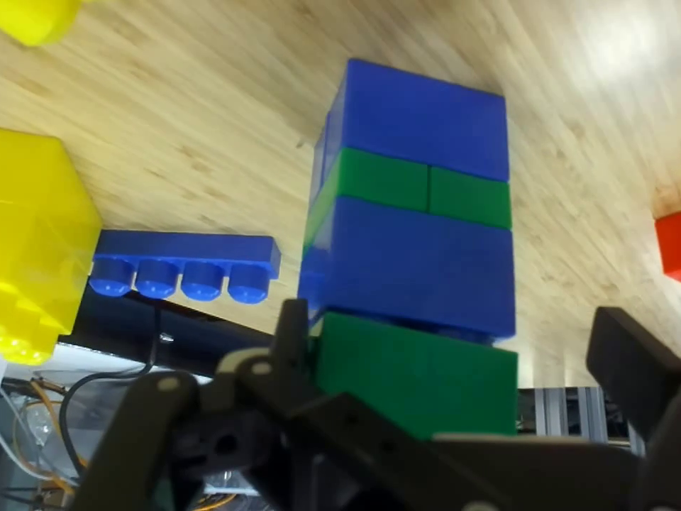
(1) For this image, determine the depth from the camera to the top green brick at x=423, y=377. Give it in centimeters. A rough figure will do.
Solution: 15cm.
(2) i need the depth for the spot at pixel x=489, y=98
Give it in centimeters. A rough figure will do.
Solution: 20cm.
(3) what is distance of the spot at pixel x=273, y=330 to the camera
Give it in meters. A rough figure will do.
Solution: 0.56m.
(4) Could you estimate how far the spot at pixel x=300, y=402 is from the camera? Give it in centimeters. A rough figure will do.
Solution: 10cm.
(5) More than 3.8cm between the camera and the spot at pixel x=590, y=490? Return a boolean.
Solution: True
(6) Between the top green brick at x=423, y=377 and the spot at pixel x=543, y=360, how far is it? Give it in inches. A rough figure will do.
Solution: 19in.
